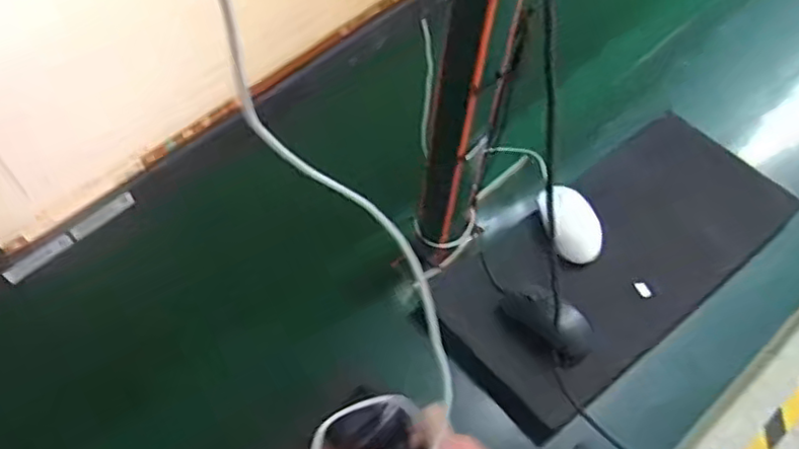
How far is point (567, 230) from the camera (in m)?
0.79
